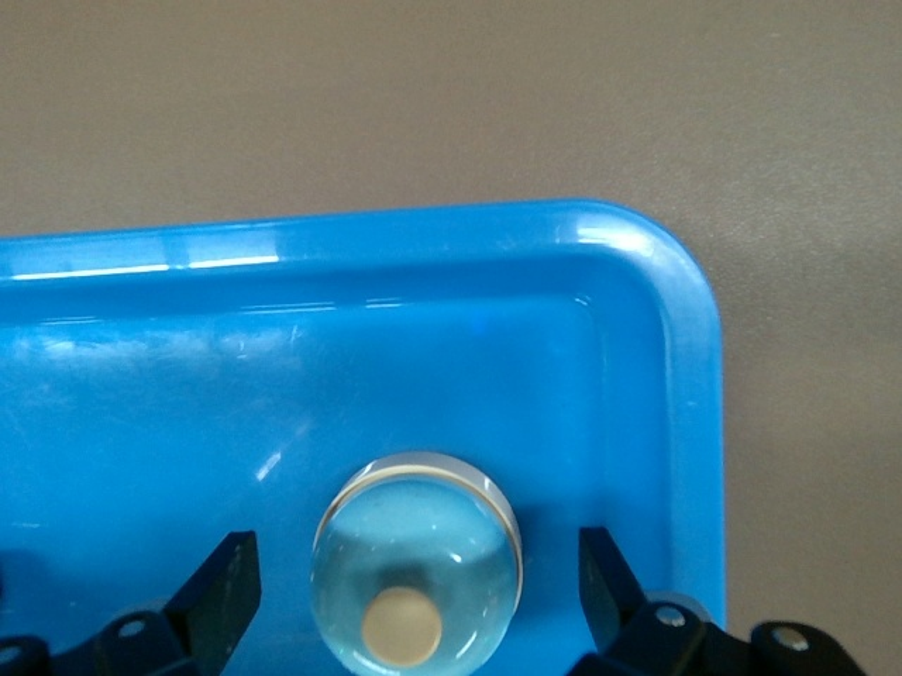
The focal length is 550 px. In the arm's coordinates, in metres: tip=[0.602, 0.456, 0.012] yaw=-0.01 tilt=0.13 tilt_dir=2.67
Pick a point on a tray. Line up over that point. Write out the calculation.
Tray: pixel (202, 376)
Going straight down, the gripper lands at: (418, 538)
Gap right in the image ≈ -0.072 m
Gap up in the image ≈ 0.047 m
Image right, in the arm's axes = (cos(yaw), sin(yaw)) = (cos(-0.01), sin(-0.01)) = (1.000, -0.010)
Image up, in the arm's axes = (-sin(yaw), cos(yaw)) = (0.010, 1.000)
Move = gap right · image right + gap up · image up = -0.072 · (1.000, -0.010) + 0.047 · (0.010, 1.000) = (-0.072, 0.048) m
New position = tip + move = (0.602, 0.456) + (-0.072, 0.048) = (0.530, 0.504) m
Length of the move = √((-0.072)² + 0.048²) = 0.087 m
Lined up to begin with (within 0.02 m)? 0.087 ≥ 0.02, so no
